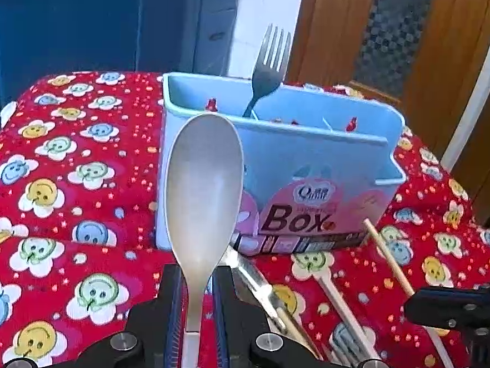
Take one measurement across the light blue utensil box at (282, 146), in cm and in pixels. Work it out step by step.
Physical span ≈ 12.6 cm
Opposite edges: (276, 252), (286, 85)
Apparent span = √((286 − 276)² + (252 − 85)²) = 167 px
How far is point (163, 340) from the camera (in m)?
0.08
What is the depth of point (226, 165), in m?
0.14
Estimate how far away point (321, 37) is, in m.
1.34
